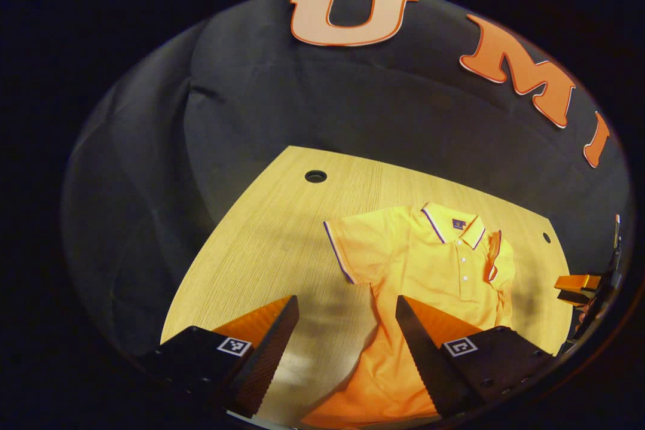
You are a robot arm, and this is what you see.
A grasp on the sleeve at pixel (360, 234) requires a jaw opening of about 4 inches.
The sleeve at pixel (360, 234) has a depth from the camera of 13 inches.
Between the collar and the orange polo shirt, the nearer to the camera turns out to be the orange polo shirt.
